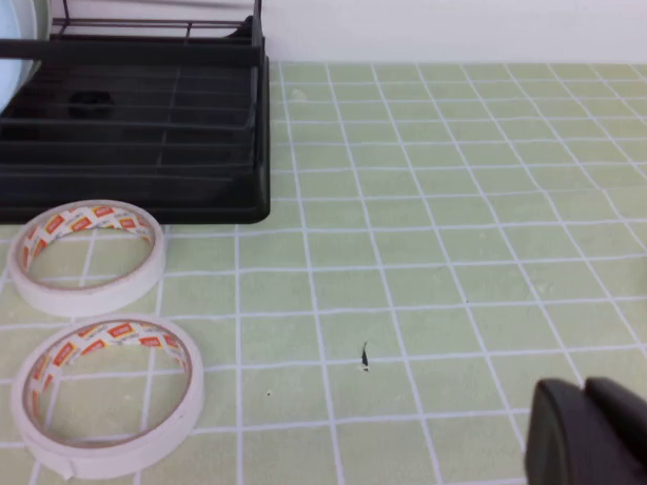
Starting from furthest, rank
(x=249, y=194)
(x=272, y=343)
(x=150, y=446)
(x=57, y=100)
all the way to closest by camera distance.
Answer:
(x=57, y=100)
(x=249, y=194)
(x=272, y=343)
(x=150, y=446)

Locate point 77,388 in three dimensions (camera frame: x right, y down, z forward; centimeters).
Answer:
(-13.4, 8.0, 34.9)

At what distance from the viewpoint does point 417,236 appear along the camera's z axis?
474mm

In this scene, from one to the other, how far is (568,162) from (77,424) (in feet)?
1.475

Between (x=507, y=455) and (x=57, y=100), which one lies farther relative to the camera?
(x=57, y=100)

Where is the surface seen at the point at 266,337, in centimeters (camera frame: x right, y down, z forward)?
(-3.5, 5.8, 38.8)

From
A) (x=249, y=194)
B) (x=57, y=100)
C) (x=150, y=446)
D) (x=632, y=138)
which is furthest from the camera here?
(x=632, y=138)

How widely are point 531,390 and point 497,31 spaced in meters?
0.465

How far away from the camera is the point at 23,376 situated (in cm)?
33.1

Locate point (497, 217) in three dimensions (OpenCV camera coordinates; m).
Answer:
(0.136, -0.020, 0.499)

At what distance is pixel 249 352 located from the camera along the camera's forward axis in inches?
14.89

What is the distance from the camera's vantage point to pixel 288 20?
67.2cm

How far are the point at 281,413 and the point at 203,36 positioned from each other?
46.6 cm

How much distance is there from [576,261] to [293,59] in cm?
38.1

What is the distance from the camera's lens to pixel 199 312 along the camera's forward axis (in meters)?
0.399

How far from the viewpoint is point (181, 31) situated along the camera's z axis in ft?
2.226

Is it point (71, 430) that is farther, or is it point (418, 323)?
point (418, 323)

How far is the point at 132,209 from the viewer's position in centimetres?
44.2

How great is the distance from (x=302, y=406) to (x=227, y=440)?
0.148 feet

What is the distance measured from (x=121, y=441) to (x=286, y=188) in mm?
251

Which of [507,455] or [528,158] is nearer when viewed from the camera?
[507,455]

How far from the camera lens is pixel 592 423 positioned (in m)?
0.097

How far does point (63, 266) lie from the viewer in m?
0.421
